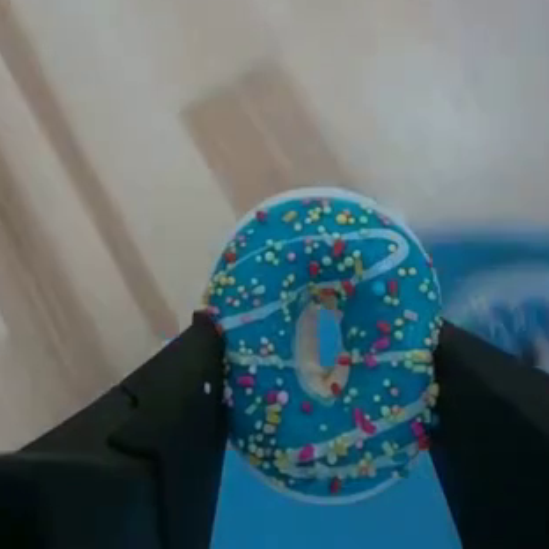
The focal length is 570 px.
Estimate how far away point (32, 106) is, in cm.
19.6
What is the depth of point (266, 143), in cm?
18.9
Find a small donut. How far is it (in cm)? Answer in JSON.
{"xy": [324, 264], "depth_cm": 9.3}
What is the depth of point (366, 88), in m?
0.189
